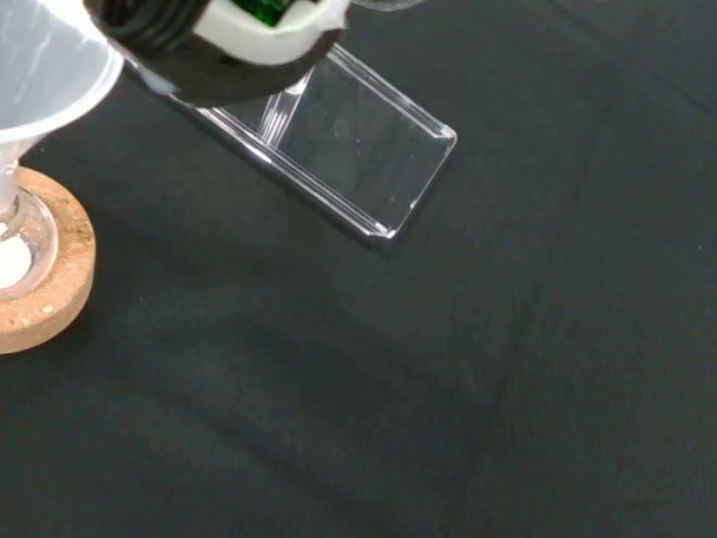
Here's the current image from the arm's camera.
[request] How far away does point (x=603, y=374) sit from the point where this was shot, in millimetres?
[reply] ~430 mm
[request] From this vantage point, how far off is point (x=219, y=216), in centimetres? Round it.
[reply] ~38 cm
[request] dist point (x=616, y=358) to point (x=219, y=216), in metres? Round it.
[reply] ~0.25 m
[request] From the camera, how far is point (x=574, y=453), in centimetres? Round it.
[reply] ~40 cm
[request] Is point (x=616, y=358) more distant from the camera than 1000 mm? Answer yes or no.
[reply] no
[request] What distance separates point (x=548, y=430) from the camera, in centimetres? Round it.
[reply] ~40 cm
